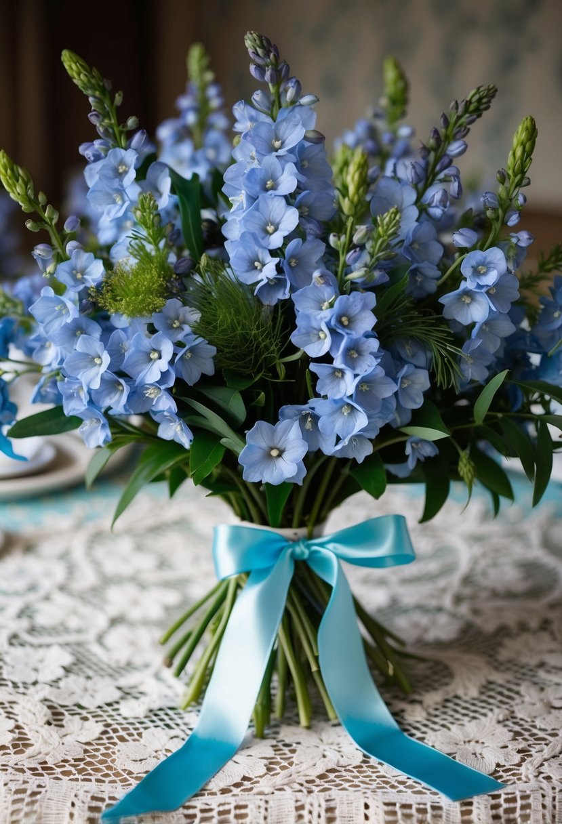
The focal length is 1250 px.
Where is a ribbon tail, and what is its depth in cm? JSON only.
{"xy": [369, 702], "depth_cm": 73.5}
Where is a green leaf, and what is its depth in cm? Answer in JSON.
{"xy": [190, 211], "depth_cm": 71.8}
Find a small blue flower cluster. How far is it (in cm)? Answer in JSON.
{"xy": [277, 198], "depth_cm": 64.0}
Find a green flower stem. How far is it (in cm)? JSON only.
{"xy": [211, 648], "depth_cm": 76.4}
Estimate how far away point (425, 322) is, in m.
0.683
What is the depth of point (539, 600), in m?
0.879
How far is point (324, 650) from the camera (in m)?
0.725
